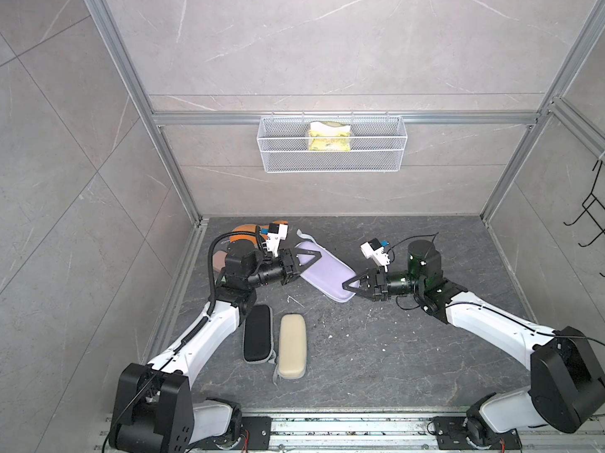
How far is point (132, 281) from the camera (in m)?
0.870
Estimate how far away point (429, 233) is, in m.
1.186
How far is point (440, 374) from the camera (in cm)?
84.6
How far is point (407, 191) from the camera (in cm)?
116.9
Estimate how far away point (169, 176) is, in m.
1.077
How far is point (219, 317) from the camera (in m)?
0.556
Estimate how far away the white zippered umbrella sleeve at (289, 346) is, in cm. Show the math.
Endpoints: (289, 313), (289, 379)
Real span ≈ 18.2 cm
Span in the image = 379 - 313 = 66 px
Focal length ≈ 300 px
Distance from the camera = focal length * real span / span in the image = 300 * 18.2 / 66 = 82.7 cm
